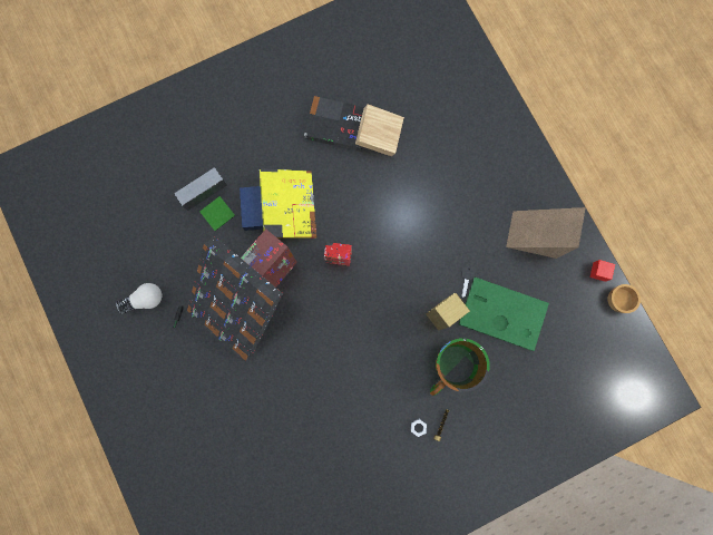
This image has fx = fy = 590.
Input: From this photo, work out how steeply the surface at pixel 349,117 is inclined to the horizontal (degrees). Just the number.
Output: 0
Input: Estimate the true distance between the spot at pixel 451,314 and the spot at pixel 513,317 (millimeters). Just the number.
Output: 173
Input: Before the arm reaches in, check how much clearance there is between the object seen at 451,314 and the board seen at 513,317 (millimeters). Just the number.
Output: 7
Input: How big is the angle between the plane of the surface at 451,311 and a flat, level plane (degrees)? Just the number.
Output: 0
